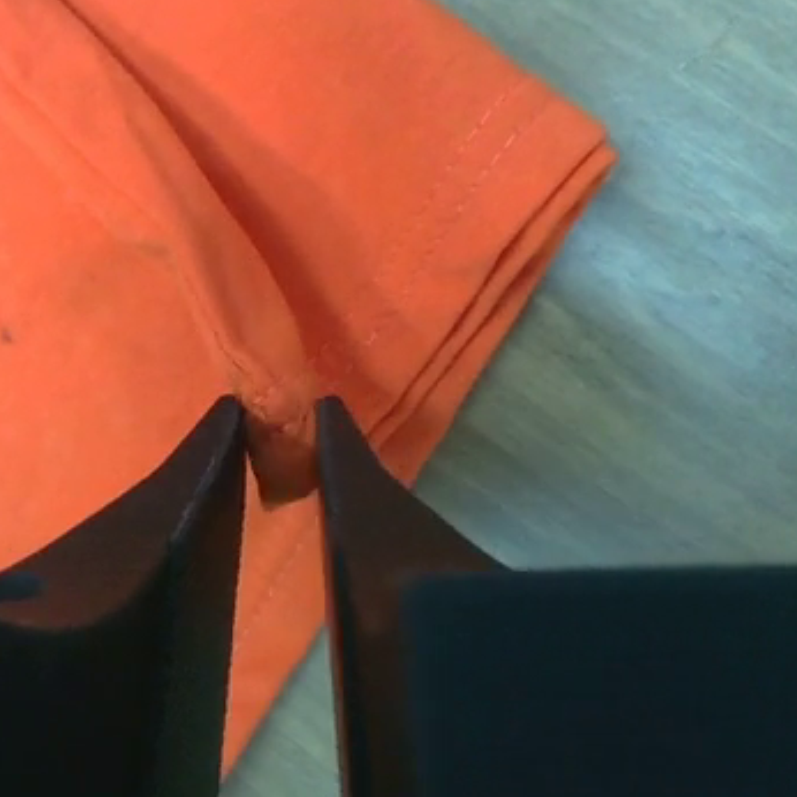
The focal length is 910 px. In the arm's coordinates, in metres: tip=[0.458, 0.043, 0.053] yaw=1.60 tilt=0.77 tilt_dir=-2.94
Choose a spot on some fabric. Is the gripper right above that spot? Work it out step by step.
Fabric: at (1, 134)
Going straight down, the gripper lands at: (294, 400)
Gap right in the image ≈ -0.064 m
Gap up in the image ≈ 0.049 m
Image right, in the arm's axes = (cos(yaw), sin(yaw)) = (cos(1.60), sin(1.60)) = (-0.029, 1.000)
Image up, in the arm's axes = (-sin(yaw), cos(yaw)) = (-1.000, -0.029)
Move = gap right * image right + gap up * image up = -0.064 * (-0.029, 1.000) + 0.049 * (-1.000, -0.029) = (-0.047, -0.065) m
Target = tip + move = (0.458, 0.043) + (-0.047, -0.065) = (0.411, -0.022) m
Distance to move = sqrt((-0.047)^2 + (-0.065)^2) = 0.080 m
Lined up (within 0.02 m)? 0.080 >= 0.02, so no
